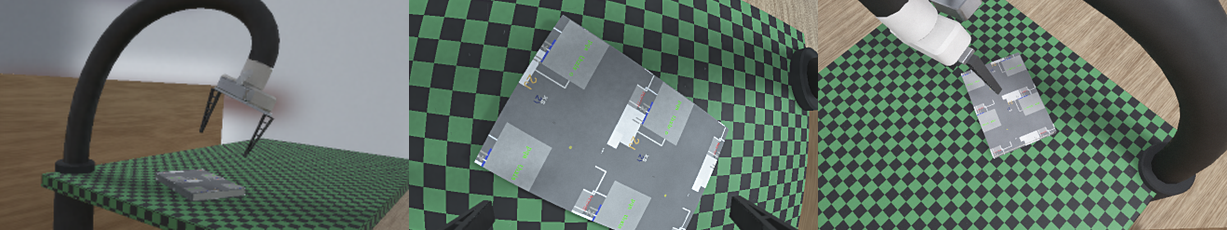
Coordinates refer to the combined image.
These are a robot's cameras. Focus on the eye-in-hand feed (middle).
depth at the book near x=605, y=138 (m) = 0.191
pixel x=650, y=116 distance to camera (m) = 0.205
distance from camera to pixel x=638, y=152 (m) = 0.200
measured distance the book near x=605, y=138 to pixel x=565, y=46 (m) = 0.072
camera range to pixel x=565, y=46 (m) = 0.183
